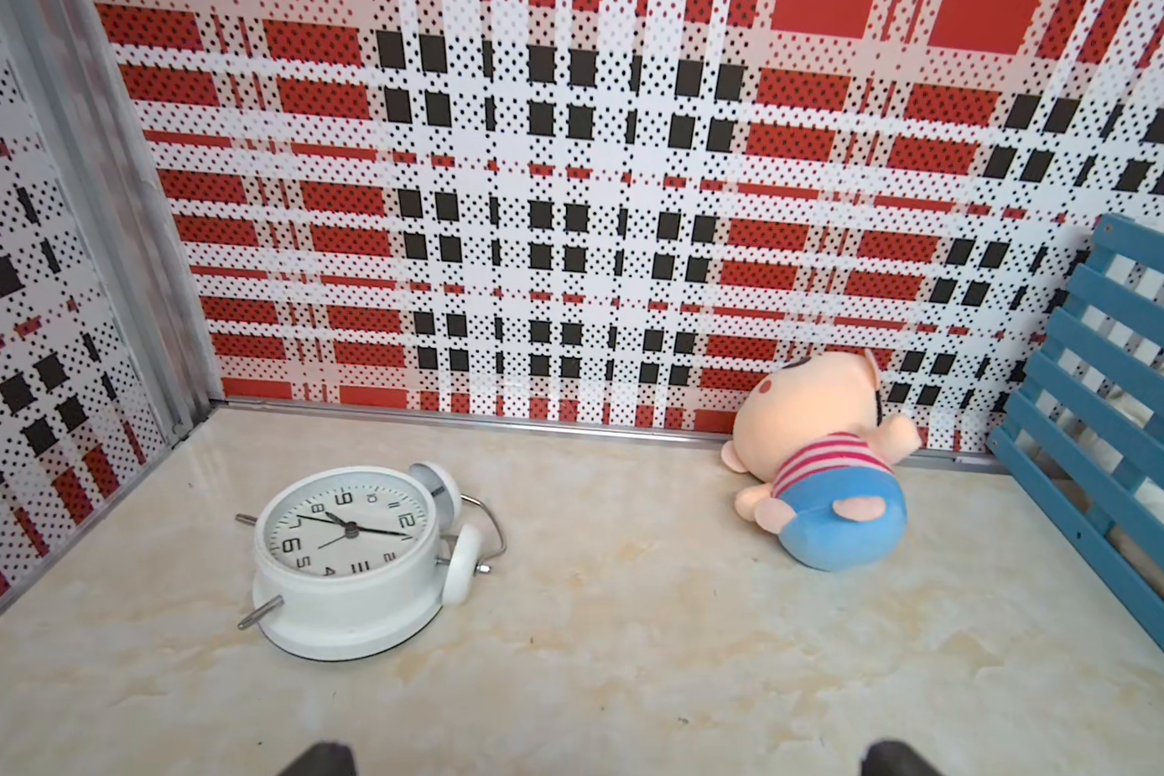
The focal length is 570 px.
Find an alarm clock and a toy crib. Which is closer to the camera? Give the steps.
Alarm clock: pixel (350, 562), depth ≈ 32.3 cm
Toy crib: pixel (1148, 499), depth ≈ 41.7 cm
Comparison: 32.3 < 41.7
Closer: alarm clock
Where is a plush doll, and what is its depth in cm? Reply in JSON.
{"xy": [825, 499], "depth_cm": 37.1}
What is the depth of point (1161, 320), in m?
0.399
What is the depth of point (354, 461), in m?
0.461
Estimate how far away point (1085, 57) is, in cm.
40.8
